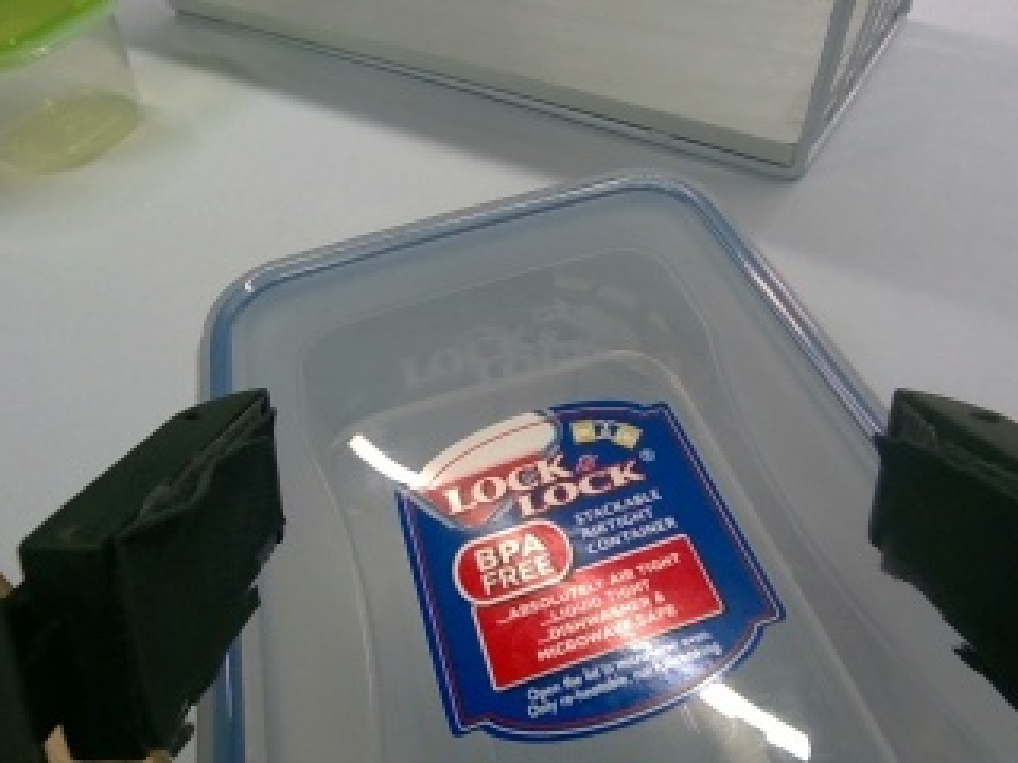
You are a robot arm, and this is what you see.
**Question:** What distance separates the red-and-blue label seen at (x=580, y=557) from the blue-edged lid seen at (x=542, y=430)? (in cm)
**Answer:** 2.4 centimeters.

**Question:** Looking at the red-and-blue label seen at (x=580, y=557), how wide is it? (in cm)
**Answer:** 5.0 centimeters.

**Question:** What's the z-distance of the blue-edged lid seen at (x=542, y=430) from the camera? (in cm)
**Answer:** 12.1 centimeters.

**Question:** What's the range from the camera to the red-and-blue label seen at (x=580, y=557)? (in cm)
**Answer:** 10.6 centimeters.

